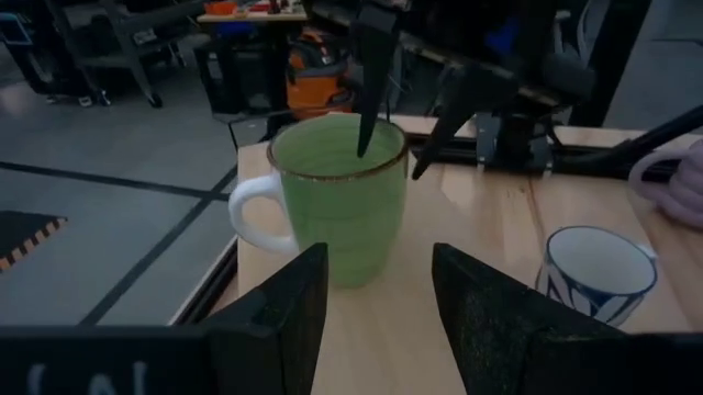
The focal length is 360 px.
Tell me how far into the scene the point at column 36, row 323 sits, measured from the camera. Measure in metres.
1.381 m
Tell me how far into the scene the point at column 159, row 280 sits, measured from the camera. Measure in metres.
1.524 m
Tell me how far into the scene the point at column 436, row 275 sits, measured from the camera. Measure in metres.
0.104 m
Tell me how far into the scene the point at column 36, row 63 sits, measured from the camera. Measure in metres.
3.308 m
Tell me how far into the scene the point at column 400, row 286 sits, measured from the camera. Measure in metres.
0.246 m
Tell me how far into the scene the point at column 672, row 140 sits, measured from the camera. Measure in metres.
0.531 m
